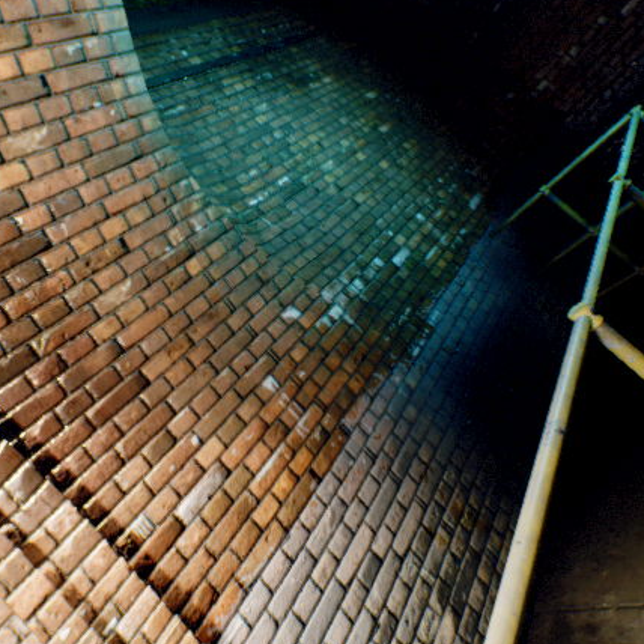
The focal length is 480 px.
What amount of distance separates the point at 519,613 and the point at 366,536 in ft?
5.18

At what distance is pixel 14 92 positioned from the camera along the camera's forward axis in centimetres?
176

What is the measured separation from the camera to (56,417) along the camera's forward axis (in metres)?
1.86

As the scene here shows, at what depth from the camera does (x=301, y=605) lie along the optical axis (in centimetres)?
212

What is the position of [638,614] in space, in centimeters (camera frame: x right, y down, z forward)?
(133, 124, 226)

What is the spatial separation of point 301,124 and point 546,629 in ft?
12.4

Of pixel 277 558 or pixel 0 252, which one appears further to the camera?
pixel 277 558

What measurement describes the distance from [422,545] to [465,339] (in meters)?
1.54

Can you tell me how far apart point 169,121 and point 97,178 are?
1431 mm

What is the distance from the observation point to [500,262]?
14.4 ft

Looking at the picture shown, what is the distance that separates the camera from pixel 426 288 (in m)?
3.71

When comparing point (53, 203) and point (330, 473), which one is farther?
point (330, 473)

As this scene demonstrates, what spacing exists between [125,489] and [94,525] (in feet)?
0.71

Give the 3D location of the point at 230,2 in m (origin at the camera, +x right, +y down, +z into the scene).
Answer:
(-0.92, -3.19, 4.60)

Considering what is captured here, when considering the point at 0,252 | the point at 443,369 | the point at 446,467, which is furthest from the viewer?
the point at 443,369

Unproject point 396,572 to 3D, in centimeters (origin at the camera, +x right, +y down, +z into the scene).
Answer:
(34, 120, 243)

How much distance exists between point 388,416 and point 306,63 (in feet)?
11.9

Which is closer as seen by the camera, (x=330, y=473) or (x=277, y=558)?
(x=277, y=558)

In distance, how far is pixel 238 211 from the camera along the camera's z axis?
3125 millimetres

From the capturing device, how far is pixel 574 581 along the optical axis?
2.65 m

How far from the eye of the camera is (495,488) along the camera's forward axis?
302 centimetres

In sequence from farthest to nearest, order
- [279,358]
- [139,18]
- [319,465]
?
[139,18] → [279,358] → [319,465]

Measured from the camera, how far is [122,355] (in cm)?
211
